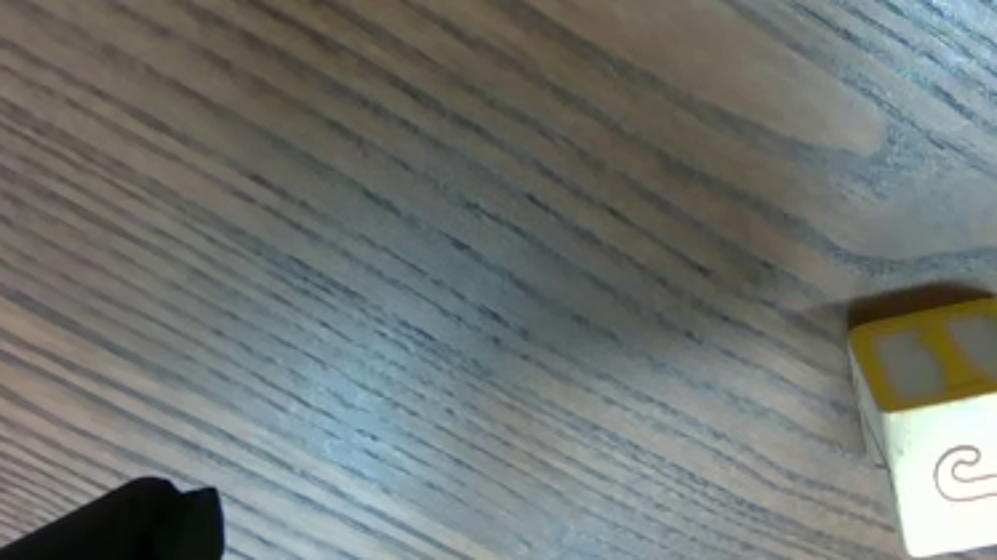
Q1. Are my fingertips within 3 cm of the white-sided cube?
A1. No.

